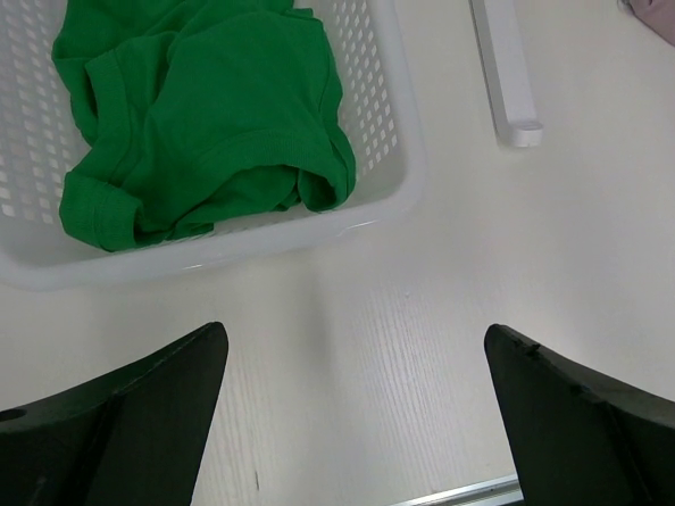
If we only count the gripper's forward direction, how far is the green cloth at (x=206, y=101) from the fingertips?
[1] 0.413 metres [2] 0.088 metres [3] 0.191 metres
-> [3] 0.191 metres
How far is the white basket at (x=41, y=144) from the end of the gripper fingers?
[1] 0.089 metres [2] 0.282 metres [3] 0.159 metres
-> [2] 0.282 metres
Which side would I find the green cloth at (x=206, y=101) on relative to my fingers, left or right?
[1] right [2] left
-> [2] left
